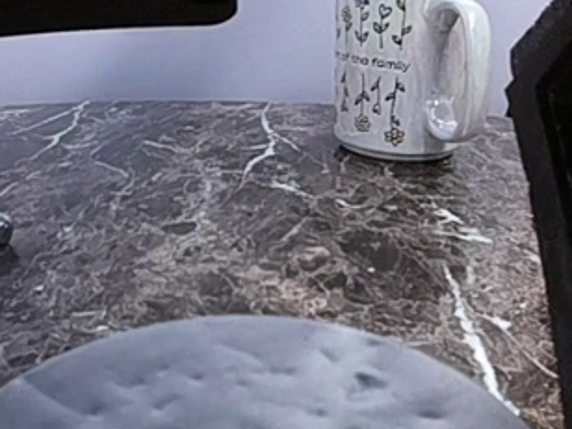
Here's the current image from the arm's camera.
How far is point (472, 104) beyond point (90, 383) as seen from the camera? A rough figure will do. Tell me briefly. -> Something like 0.27 m.
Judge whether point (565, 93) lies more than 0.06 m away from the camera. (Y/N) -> Y
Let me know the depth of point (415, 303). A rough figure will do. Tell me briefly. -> It's roughly 0.24 m from the lens.
